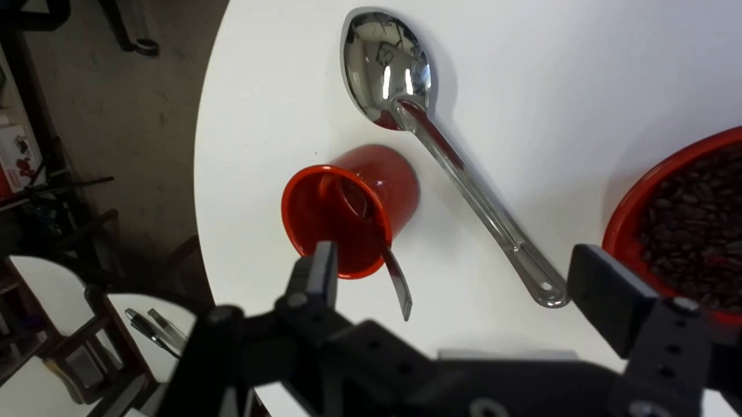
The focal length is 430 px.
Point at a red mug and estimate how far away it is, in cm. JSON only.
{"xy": [351, 197], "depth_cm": 38.4}
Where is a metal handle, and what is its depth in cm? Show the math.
Position in the image: (545, 282)
Endpoints: (396, 101), (562, 306)
Apparent size = sqrt((562 - 396)^2 + (306 - 101)^2) = 264 px
Actual size: about 20.7 cm
Depth = focal length * actual size / apparent size = 430 * 20.7 / 264 = 33.7 cm
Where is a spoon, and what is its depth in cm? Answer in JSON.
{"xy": [382, 54], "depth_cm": 31.6}
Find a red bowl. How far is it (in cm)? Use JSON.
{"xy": [622, 245], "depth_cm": 27.8}
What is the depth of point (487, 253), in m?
0.354
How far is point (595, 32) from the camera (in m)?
0.262
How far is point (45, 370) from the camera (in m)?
1.516
